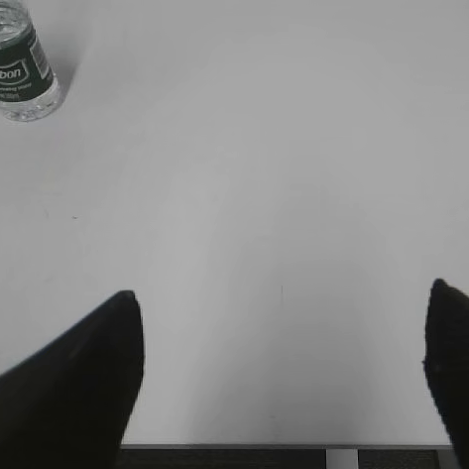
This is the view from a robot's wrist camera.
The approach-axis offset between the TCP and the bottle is 0.309 metres.
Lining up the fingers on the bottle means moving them 0.212 metres to the left and 0.025 metres up.
